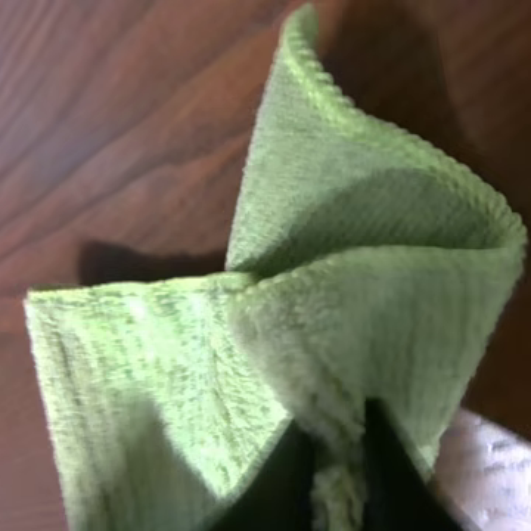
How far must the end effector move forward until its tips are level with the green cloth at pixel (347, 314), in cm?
0.7 cm ahead.

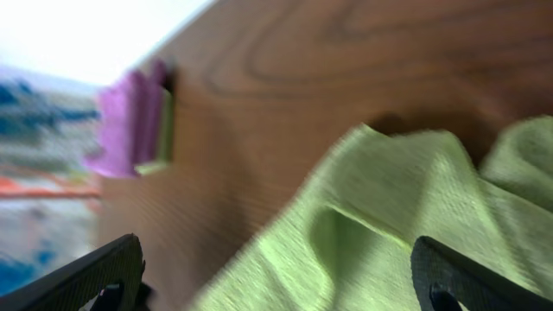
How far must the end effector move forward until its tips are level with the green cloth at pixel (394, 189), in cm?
5.0 cm ahead.

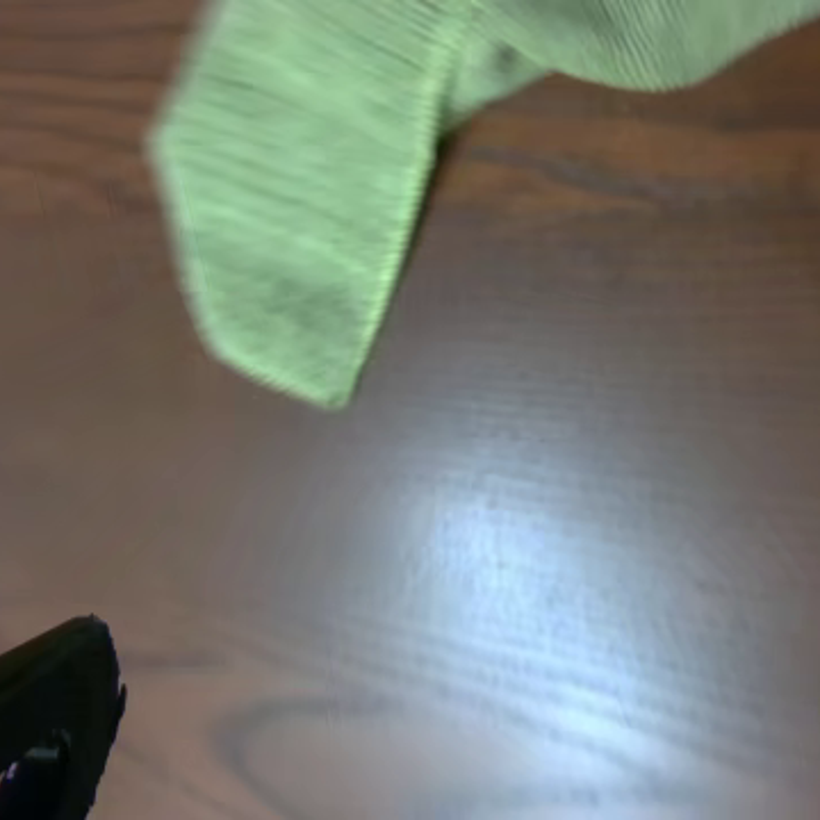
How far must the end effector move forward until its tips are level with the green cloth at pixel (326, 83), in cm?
16.0 cm ahead.

